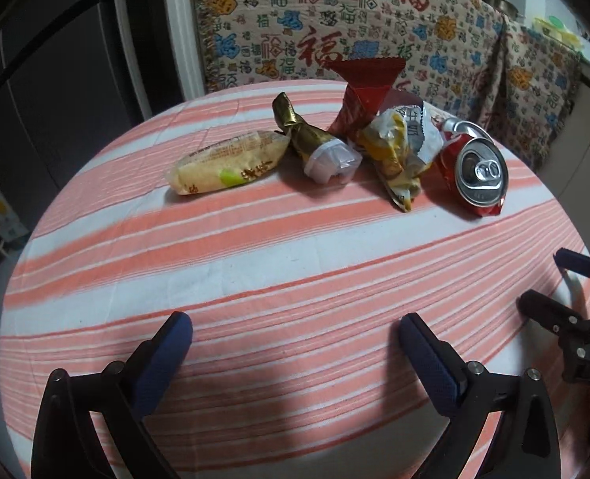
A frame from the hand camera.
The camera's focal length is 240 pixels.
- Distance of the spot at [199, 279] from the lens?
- 0.116 metres or so.
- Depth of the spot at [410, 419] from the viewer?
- 0.075 metres or so.
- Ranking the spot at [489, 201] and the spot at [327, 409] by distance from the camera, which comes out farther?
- the spot at [489, 201]
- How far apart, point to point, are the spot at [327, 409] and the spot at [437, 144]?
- Close to 0.162 metres.
